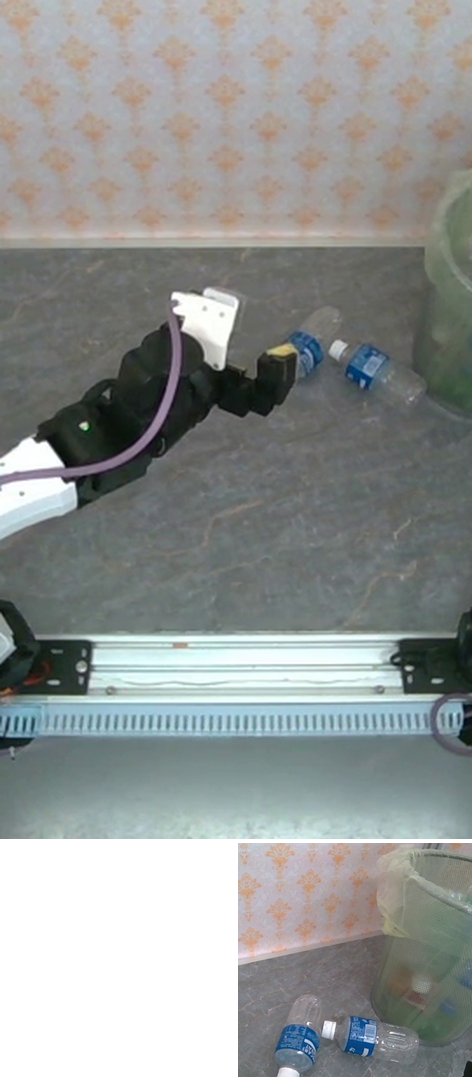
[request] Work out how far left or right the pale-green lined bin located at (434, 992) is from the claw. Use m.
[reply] right 0.15
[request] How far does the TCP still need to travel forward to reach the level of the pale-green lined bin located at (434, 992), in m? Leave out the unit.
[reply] 0.29
